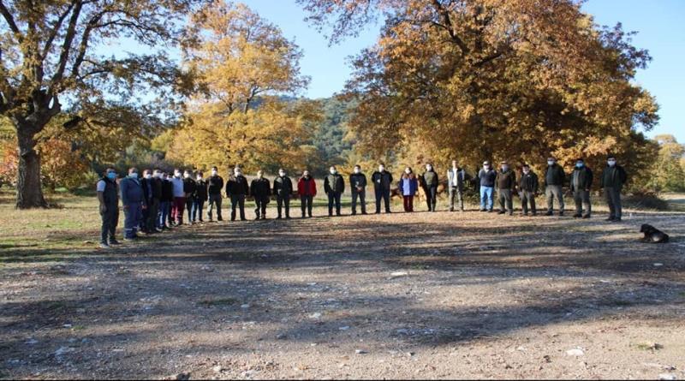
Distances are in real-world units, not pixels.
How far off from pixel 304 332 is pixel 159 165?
197ft

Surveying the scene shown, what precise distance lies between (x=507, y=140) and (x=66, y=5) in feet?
63.2

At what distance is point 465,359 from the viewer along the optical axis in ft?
15.7

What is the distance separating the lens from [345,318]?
6176mm

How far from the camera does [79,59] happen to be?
24.0m

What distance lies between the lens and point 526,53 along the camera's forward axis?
20547mm

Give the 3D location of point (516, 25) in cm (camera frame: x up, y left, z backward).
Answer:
(594, -627, -1992)

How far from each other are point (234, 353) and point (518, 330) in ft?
9.42

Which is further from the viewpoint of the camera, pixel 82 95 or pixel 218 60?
pixel 218 60

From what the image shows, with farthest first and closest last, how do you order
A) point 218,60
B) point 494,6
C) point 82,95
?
point 218,60, point 82,95, point 494,6

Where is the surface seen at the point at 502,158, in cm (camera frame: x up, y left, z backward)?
(136, -686, -2378)

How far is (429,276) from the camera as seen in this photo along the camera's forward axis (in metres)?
8.70

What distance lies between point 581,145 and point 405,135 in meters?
7.04

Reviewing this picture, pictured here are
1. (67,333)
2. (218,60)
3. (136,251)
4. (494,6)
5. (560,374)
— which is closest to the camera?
(560,374)

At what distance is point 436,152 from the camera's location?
2448 centimetres

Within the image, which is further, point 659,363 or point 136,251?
point 136,251

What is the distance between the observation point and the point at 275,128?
1213 inches

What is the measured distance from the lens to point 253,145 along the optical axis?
103 feet

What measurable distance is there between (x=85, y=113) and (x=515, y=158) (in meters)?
18.8

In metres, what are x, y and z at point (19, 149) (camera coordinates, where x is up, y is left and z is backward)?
(1.86, 14.63, -25.08)

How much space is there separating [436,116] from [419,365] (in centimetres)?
1863

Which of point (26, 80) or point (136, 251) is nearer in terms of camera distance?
point (136, 251)

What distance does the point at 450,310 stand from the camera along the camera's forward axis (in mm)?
6520
